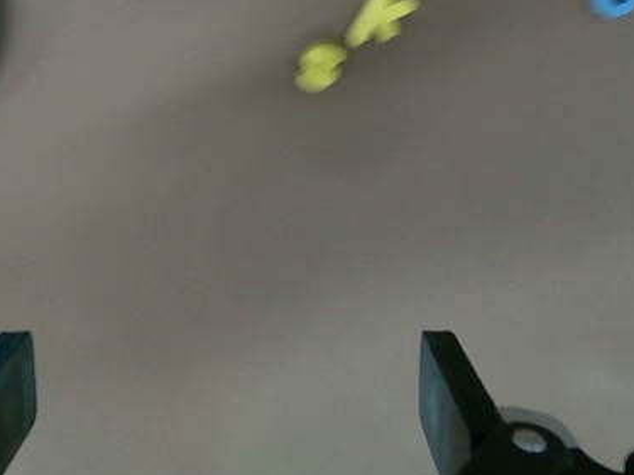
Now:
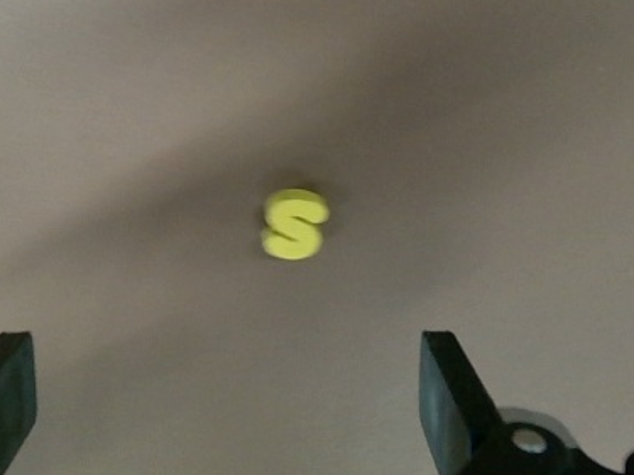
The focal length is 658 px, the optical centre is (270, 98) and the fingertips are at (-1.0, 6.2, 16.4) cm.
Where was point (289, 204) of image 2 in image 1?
[317, 53]
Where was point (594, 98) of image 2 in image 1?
[515, 7]
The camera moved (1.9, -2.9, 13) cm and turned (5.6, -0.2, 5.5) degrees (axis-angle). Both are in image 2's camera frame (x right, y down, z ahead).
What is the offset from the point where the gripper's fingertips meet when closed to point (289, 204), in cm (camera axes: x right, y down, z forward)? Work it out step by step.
Same point in image 1: (317, 53)
Lens distortion: small
Without the rotation = (317, 53) rotated by (-5.6, 0.2, -5.5) degrees = (318, 113)
Shift in y = 113 − 204 = -91 px
Pixels from centre = 113 − 98 = 15 px
Depth = (focal length × move down − pixels from centre × move ahead) ÷ shift = (658 × (-2.9) − 15 × 13) ÷ (-91) = (-1908.2 − 195) ÷ (-91) = -2103.2 ÷ (-91) = 23.1 cm
Right of the camera = (x − centre x) × depth ÷ focal length = (289 − 270) × 23.1 ÷ 658 = 0.7 cm
Down from the camera = (y − centre y) × depth ÷ focal length = (204 − 98) × 23.1 ÷ 658 = 3.7 cm
Offset = (right, down, depth) − fingertips = (0.7, 3.7, 23.1) − (-1.0, 6.2, 16.4) = (1.7, -2.5, 6.7) cm
Would the fingertips close on that exact spot? no
